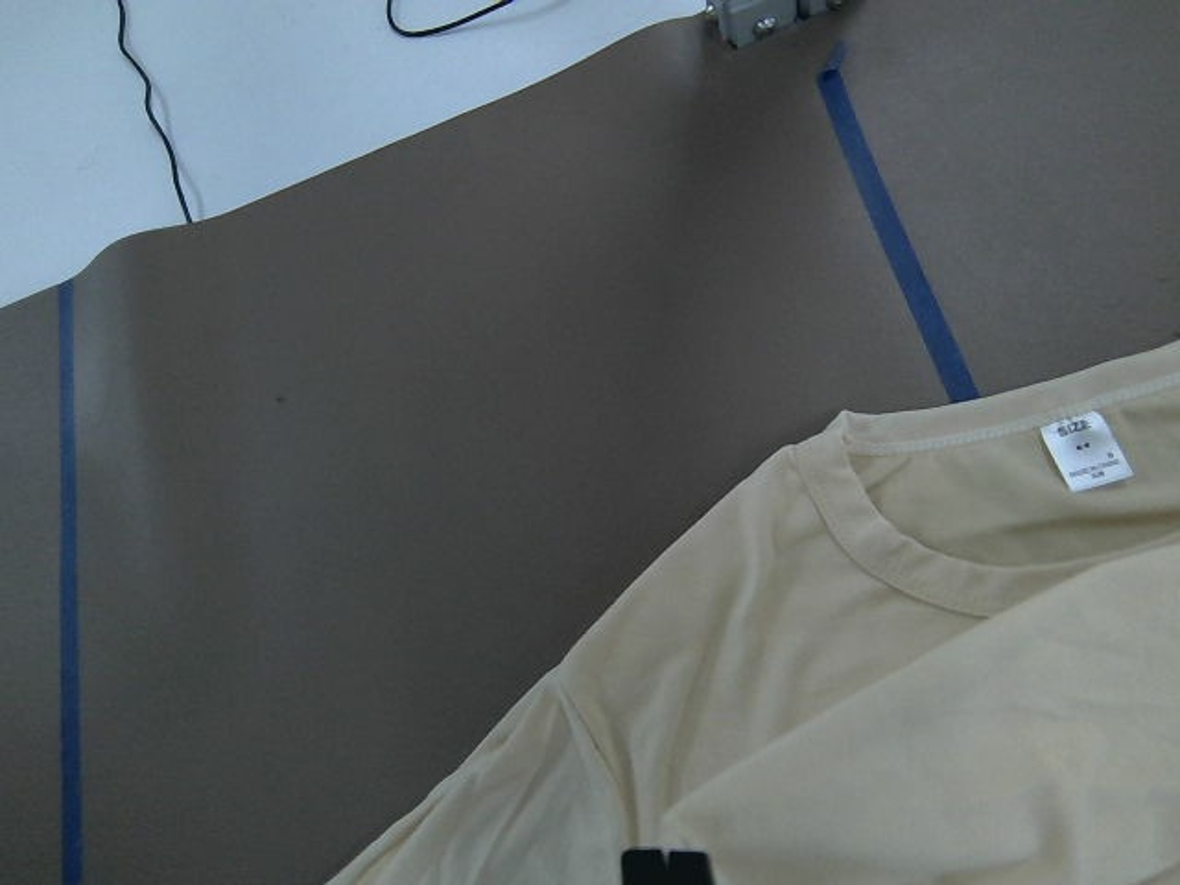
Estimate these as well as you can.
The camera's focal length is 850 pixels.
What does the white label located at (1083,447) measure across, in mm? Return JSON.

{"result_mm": 21}

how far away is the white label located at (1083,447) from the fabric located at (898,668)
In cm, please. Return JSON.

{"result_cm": 10.0}

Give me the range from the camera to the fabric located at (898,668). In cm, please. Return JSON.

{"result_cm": 28.9}

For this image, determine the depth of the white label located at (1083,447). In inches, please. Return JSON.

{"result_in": 11.6}

